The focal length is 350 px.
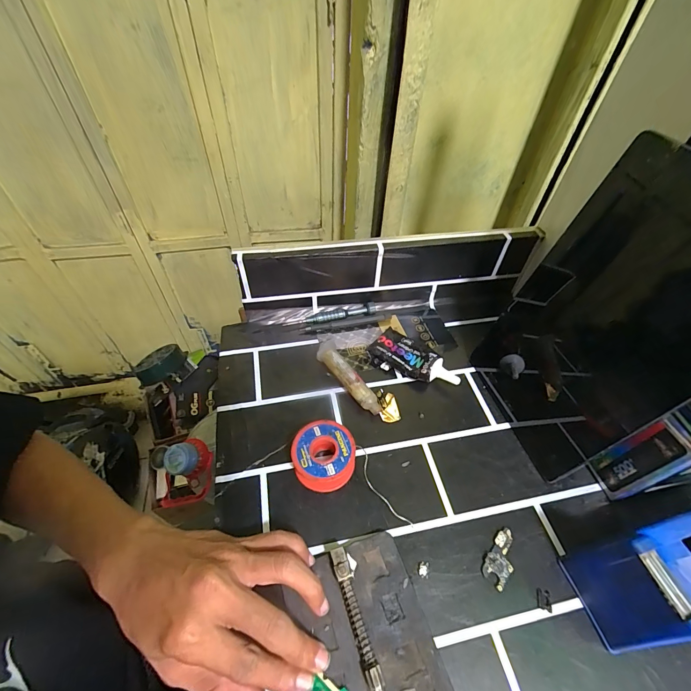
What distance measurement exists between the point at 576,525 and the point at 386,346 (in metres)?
0.23

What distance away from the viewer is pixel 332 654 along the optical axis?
226 millimetres

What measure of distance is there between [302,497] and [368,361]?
15.8 cm

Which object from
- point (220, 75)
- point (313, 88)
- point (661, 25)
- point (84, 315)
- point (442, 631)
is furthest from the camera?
point (84, 315)

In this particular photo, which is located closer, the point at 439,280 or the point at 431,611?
the point at 431,611

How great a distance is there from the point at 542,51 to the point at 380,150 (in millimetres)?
330

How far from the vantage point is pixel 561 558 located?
0.27 meters

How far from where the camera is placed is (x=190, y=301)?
1.08 m

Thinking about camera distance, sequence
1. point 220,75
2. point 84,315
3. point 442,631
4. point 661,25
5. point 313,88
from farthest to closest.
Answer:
1. point 84,315
2. point 313,88
3. point 220,75
4. point 661,25
5. point 442,631

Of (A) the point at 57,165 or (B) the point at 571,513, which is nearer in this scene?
(B) the point at 571,513

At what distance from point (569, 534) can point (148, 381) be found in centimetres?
114.4

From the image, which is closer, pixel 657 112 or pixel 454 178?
pixel 657 112

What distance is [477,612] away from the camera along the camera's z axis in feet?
0.81

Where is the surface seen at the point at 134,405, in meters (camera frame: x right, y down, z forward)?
(-0.687, 0.196, 1.129)

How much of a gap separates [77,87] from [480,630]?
0.99 meters

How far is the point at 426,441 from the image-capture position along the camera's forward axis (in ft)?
1.09

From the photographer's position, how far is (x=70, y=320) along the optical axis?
1035 mm

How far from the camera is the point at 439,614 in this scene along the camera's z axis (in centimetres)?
24.7

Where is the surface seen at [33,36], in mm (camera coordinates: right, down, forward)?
(-524, -519, 583)

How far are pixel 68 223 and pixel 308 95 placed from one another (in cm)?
63.7

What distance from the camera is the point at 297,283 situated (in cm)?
39.3

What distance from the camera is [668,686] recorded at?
227 millimetres

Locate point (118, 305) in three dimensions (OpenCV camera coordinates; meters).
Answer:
(-0.674, -0.117, 1.028)
